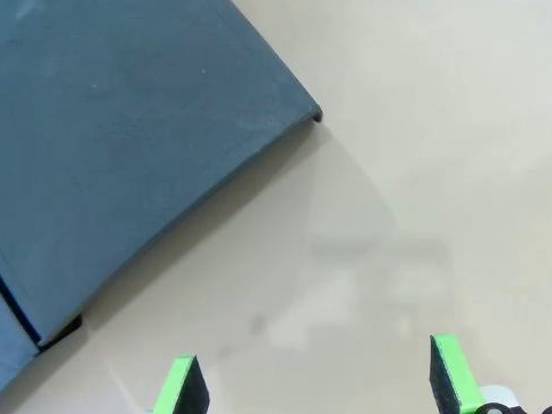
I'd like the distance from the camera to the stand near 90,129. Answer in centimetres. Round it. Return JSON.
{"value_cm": 21}

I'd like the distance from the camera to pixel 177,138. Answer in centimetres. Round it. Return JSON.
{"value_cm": 21}

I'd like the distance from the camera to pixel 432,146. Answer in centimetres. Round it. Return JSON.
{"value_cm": 24}

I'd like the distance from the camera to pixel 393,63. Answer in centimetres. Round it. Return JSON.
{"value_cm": 26}

